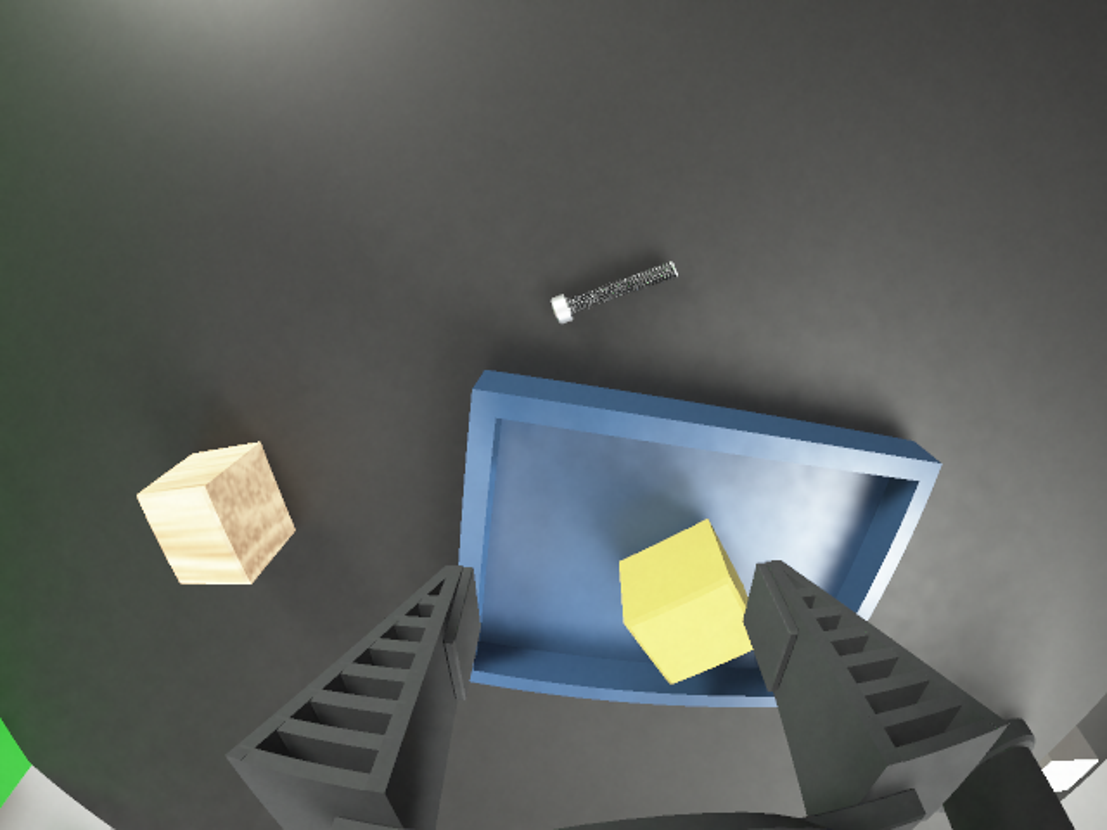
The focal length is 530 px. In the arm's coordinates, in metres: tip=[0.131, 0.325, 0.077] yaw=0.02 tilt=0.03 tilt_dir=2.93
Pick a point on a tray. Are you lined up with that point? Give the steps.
Tray: at (647, 500)
Where the gripper would land: (607, 481)
Error right in the picture: about 0.013 m
Error up in the picture: about -0.007 m
Picture right, in the arm's axes = (cos(yaw), sin(yaw)) = (cos(0.02), sin(0.02)) = (1.000, 0.020)
Picture up, in the arm's axes = (-sin(yaw), cos(yaw)) = (-0.020, 1.000)
Move = error right * picture right + error up * picture up = 0.013 * (1.000, 0.020) + (-0.007) * (-0.020, 1.000) = (0.013, -0.007) m
Target = tip + move = (0.131, 0.325) + (0.013, -0.007) = (0.144, 0.318) m
Distance to move = sqrt(0.013^2 + (-0.007)^2) = 0.015 m
Lined up (within 0.02 m)? 0.015 < 0.02, so yes
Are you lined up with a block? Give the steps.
Block: at (685, 602)
Where the gripper would land: (607, 481)
Error right in the picture: about 0.022 m
Error up in the picture: about -0.021 m
Picture right, in the arm's axes = (cos(yaw), sin(yaw)) = (cos(0.02), sin(0.02)) = (1.000, 0.020)
Picture up, in the arm's axes = (-sin(yaw), cos(yaw)) = (-0.020, 1.000)
Move = error right * picture right + error up * picture up = 0.022 * (1.000, 0.020) + (-0.021) * (-0.020, 1.000) = (0.022, -0.021) m
Target = tip + move = (0.131, 0.325) + (0.022, -0.021) = (0.153, 0.304) m
Distance to move = sqrt(0.022^2 + (-0.021)^2) = 0.030 m
Lined up (within 0.02 m)? 0.030 >= 0.02, so no
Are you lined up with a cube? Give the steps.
Cube: at (218, 516)
Where the gripper would land: (607, 481)
Error right in the picture: about -0.120 m
Error up in the picture: about -0.001 m
Picture right, in the arm's axes = (cos(yaw), sin(yaw)) = (cos(0.02), sin(0.02)) = (1.000, 0.020)
Picture up, in the arm's axes = (-sin(yaw), cos(yaw)) = (-0.020, 1.000)
Move = error right * picture right + error up * picture up = -0.120 * (1.000, 0.020) + (-0.001) * (-0.020, 1.000) = (-0.120, -0.003) m
Target = tip + move = (0.131, 0.325) + (-0.120, -0.003) = (0.011, 0.322) m
Distance to move = sqrt((-0.120)^2 + (-0.003)^2) = 0.120 m
Lined up (within 0.02 m)? 0.120 >= 0.02, so no
